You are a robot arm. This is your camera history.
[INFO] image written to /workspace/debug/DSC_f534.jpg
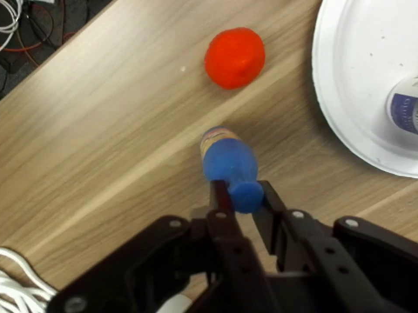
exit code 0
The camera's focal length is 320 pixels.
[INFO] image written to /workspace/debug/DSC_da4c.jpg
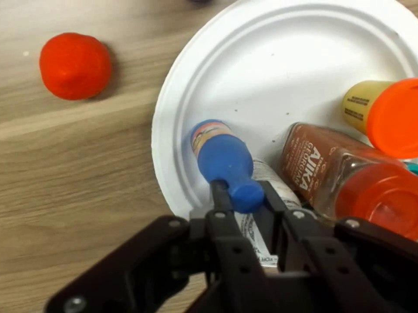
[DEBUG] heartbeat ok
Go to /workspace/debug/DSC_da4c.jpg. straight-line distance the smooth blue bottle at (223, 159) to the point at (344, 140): 8.7cm.
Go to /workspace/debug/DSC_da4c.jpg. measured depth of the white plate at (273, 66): 24.1cm.
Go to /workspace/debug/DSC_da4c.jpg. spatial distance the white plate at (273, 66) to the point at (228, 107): 4.4cm.
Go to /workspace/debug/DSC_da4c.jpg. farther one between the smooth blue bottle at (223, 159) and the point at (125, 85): The point at (125, 85).
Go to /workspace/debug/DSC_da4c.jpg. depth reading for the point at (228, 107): 24.8cm.
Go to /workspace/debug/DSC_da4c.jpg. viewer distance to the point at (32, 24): 21.5cm.
